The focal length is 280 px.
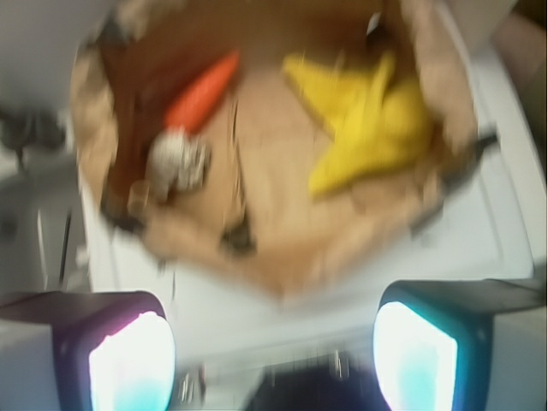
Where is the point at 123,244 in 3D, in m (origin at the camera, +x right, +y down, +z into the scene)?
(-0.133, 0.034, 0.271)

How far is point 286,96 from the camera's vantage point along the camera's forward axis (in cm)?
29.1

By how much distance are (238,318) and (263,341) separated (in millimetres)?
29

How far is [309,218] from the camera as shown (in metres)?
0.263

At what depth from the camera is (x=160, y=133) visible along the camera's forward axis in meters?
0.267

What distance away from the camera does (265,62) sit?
0.941ft

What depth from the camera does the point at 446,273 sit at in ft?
0.798

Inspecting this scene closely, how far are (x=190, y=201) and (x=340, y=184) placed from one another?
0.142 meters

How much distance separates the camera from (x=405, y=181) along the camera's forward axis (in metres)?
0.249

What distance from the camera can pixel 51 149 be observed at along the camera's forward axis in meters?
0.298

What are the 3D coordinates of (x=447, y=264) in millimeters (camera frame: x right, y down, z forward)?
(168, 49, 245)

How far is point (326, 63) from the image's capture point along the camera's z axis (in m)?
0.280

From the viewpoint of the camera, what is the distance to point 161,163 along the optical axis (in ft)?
0.851

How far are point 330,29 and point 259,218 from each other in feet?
0.631

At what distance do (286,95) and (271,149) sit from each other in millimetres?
61

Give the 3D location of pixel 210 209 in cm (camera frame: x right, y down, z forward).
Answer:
(-4.8, 0.0, 27.1)

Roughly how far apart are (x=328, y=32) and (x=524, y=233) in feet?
0.876

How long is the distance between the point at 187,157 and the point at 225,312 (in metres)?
0.146
